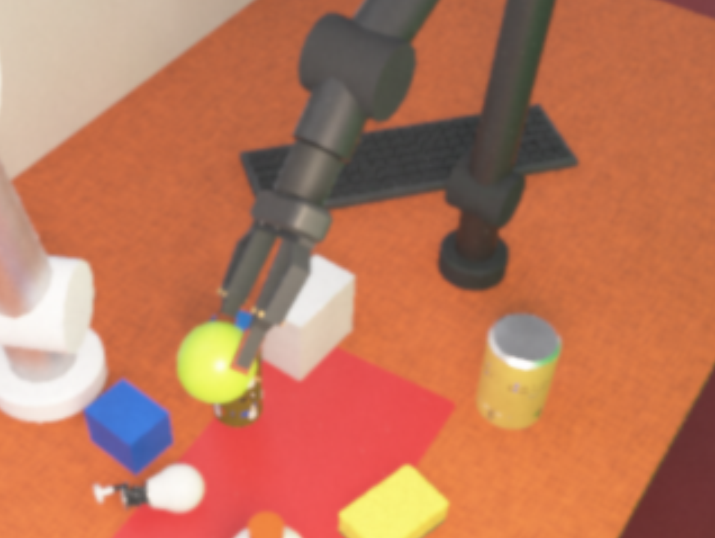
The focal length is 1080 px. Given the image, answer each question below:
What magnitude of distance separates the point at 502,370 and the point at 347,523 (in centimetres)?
22.2

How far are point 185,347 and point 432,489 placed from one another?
0.337 m

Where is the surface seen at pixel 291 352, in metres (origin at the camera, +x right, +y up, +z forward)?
(-0.072, -0.090, 1.157)

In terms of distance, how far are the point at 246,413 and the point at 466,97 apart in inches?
25.94

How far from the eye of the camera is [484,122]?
3.818ft

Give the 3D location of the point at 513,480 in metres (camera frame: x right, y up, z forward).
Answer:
(0.162, -0.218, 1.101)

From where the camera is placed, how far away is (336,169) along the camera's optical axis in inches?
33.32

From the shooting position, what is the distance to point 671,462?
74.15 inches

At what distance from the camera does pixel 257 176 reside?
139.7cm

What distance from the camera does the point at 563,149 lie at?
4.807 feet

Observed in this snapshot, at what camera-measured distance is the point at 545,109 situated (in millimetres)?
1556

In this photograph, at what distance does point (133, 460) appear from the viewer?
106.5cm

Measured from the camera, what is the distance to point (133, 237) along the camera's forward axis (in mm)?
1331

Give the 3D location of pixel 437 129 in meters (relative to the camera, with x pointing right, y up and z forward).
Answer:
(0.108, 0.188, 1.484)

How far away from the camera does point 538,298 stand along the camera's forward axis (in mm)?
1289
